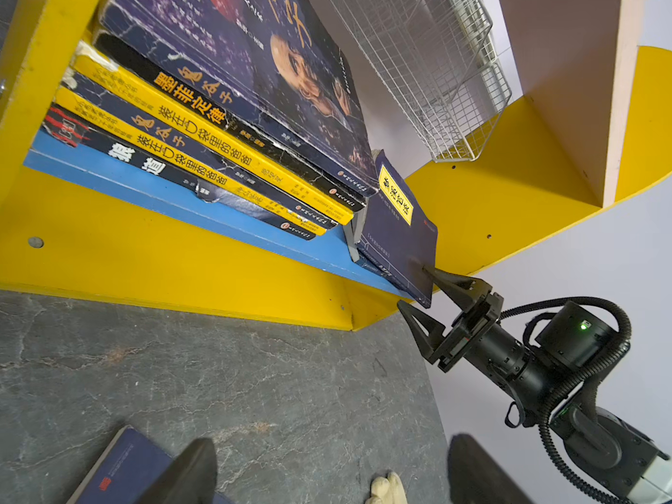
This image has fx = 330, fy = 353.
The cover seen at <396, 242> reaches the book seen at <132, 463> after moving, by the camera's directions, 0.23m left, 0.17m down and 0.19m back.
As viewed by the camera, the gripper fingers sit, relative to the yellow title label seen at <161, 103>, on the right.
Vertical direction in the photo, the yellow title label seen at <161, 103> to the cover seen at <396, 242>: down.
the depth move for the cover seen at <396, 242> to reach the yellow title label seen at <161, 103>, relative to the camera, is closer
